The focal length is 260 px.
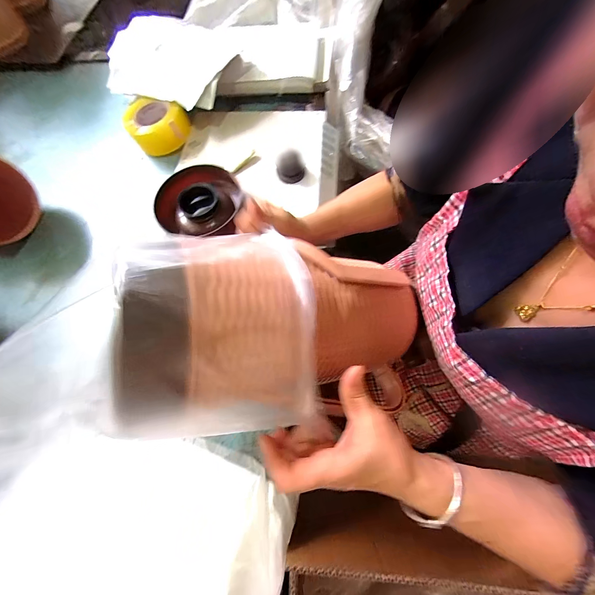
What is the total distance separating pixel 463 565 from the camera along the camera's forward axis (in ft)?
0.95

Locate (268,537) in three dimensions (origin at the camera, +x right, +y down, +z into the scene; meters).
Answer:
(-0.034, 0.285, 0.307)

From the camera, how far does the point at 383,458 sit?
20.8cm

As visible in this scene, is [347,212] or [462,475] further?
[347,212]

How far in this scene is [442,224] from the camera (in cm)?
27.2

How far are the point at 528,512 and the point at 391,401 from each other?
5.27 inches

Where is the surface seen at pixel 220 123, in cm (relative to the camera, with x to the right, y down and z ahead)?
(-16.6, -37.8, 55.9)

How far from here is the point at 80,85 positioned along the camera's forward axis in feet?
2.27

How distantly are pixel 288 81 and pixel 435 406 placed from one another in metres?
0.69

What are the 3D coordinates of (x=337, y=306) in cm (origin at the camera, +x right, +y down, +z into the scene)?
(3.9, 0.9, 25.4)

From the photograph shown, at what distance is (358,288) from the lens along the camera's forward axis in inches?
10.70

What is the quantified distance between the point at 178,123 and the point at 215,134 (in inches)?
2.85

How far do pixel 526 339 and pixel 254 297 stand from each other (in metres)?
0.21

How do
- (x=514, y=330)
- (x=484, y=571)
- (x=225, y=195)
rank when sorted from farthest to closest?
(x=225, y=195)
(x=484, y=571)
(x=514, y=330)

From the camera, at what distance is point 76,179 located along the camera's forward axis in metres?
0.65

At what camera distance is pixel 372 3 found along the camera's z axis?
495 mm

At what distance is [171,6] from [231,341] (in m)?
2.40

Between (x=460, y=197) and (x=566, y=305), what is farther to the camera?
(x=460, y=197)

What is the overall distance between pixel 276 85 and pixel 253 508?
74.6 centimetres

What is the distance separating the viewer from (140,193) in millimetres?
745

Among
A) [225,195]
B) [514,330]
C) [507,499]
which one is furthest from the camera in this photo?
[225,195]

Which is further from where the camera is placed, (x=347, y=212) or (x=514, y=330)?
(x=347, y=212)

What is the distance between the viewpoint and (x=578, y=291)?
0.570 feet
